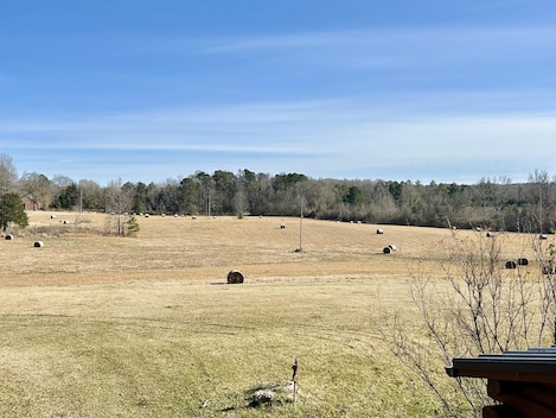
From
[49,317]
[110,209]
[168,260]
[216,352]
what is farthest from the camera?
[110,209]

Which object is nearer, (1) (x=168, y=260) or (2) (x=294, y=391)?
(2) (x=294, y=391)

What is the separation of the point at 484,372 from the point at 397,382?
828 centimetres

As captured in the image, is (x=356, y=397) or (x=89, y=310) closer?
(x=356, y=397)

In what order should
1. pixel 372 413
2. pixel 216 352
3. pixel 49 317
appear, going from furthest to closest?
pixel 49 317 > pixel 216 352 > pixel 372 413

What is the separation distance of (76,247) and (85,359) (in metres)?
35.8

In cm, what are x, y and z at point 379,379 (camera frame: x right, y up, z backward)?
(247, -412, -1180)

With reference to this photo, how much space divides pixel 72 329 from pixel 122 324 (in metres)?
1.52

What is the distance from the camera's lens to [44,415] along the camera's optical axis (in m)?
9.69

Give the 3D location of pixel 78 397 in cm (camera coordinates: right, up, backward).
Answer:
(-423, -400, -1057)

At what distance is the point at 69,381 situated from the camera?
11.4m

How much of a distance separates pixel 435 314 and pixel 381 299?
14.7ft

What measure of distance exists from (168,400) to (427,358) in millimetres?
6840

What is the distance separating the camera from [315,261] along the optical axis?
39647mm

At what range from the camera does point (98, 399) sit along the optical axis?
10.5 m

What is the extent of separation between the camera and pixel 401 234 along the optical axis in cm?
6398

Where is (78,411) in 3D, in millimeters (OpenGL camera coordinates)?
(-3976, -4046, -9928)

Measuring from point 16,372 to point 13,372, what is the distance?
0.05m

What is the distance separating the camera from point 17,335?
15215mm

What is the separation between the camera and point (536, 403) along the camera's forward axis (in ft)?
13.5

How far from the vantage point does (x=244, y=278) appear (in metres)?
28.8

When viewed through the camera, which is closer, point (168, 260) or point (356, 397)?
point (356, 397)

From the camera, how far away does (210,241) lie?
56.0 m
